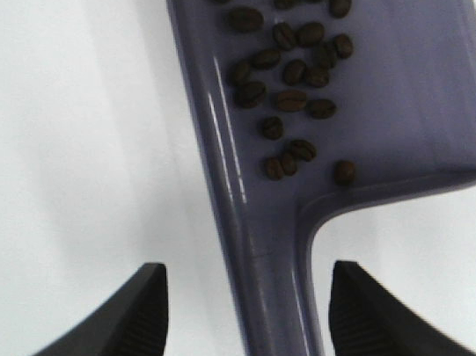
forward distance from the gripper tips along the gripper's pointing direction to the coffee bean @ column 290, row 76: 64 millimeters
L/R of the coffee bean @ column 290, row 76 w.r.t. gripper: Right
